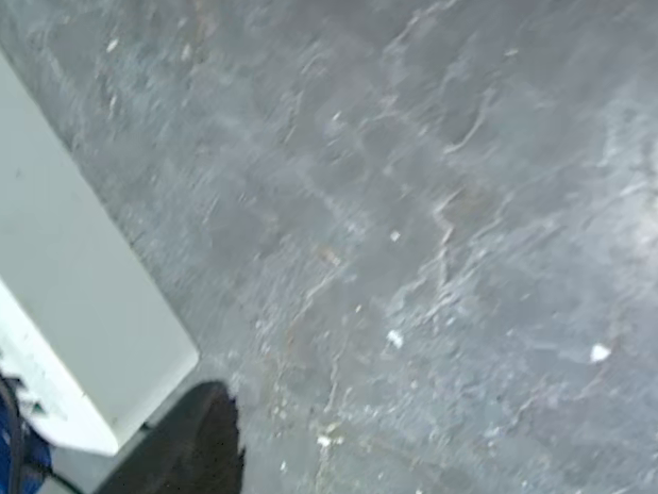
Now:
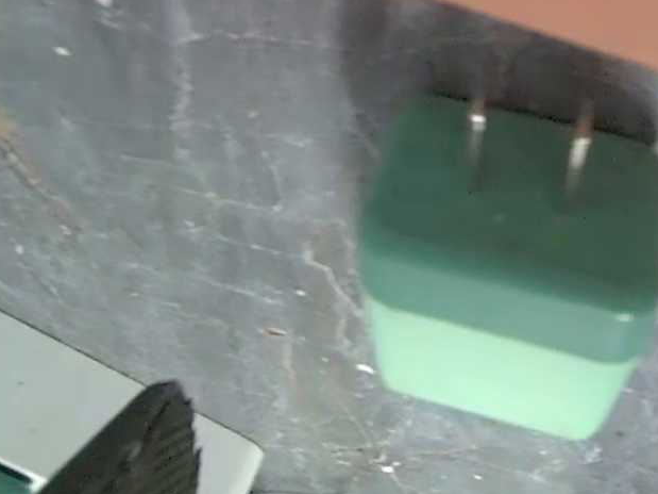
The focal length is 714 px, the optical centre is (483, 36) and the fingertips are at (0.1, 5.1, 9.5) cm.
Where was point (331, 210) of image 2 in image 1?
[508, 178]
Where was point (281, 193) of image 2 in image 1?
[468, 137]
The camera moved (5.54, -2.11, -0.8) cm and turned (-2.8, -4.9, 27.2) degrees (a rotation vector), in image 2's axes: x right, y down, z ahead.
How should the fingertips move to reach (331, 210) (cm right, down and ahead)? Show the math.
Match in image 1: (508, 178)
Lens distortion: small
Corrected for the turn = (508, 178) rotated by (2.8, 4.9, -27.2) degrees = (621, 103)
Disparity in x = 621 - 331 = 290 px
Pixels from centre = 621 - 483 = 138 px
Depth = (focal length * move right - pixels from centre * move ahead) / disparity = (714 * 5.54 - 138 * (-0.8)) / 290 = (3955.56 - (-110.4)) / 290 = 4065.96 / 290 = 14.0 cm
Right of the camera ~ -3.0 cm
Down from the camera ~ 3.2 cm
From the fingertips = (right, down, depth) - fingertips = (-3.0, 3.2, 14.0) - (0.1, 5.1, 9.5) = (-3.1, -1.9, 4.5) cm
Between the fingers? no
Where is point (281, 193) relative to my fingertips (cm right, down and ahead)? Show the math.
Match in image 1: (468, 137)
Lens distortion: small
Corrected for the turn = (468, 137) rotated by (2.8, 4.9, -27.2) degrees = (566, 85)
Disparity in x = 566 - 281 = 285 px
Pixels from centre = 566 - 483 = 83 px
Depth = (focal length * move right - pixels from centre * move ahead) / disparity = (714 * 5.54 - 83 * (-0.8)) / 285 = (3955.56 - (-66.4)) / 285 = 4021.96 / 285 = 14.1 cm
Right of the camera ~ -4.0 cm
Down from the camera ~ 2.9 cm
From the fingertips = (right, down, depth) - fingertips = (-4.0, 2.9, 14.1) - (0.1, 5.1, 9.5) = (-4.1, -2.2, 4.6) cm
Between the fingers? no
